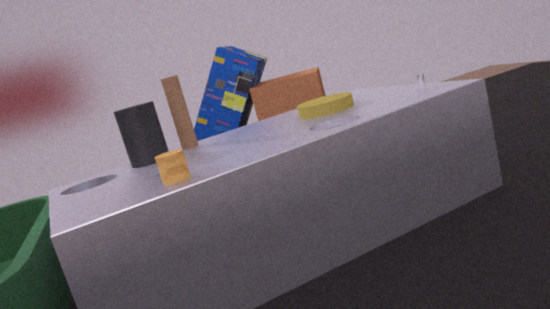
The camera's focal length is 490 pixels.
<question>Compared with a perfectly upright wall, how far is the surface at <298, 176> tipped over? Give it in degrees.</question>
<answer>0 deg</answer>
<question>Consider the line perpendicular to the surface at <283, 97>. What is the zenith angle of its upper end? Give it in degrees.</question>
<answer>90 deg</answer>
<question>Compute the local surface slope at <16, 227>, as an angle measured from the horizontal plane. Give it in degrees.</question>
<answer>90 deg</answer>
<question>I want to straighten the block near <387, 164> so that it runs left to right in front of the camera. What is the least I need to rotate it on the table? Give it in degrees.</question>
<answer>26 deg</answer>
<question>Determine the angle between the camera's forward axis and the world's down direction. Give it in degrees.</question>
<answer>79 deg</answer>
